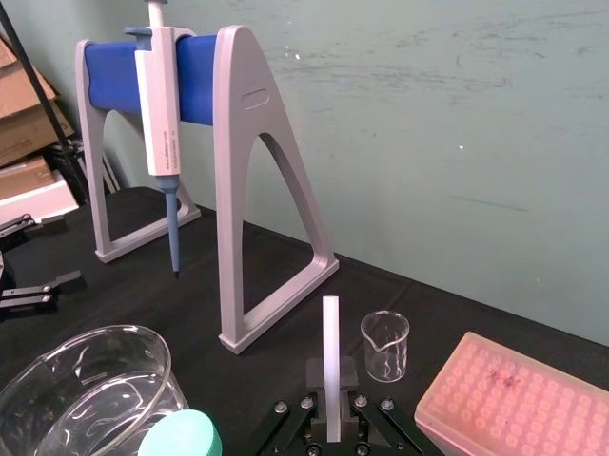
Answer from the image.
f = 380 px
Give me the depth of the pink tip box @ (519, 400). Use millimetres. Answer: It's roughly 239 millimetres from the lens.
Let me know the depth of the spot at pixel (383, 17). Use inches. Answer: 21.9 inches from the camera.
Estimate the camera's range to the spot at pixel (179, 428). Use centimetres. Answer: 17.0 centimetres.
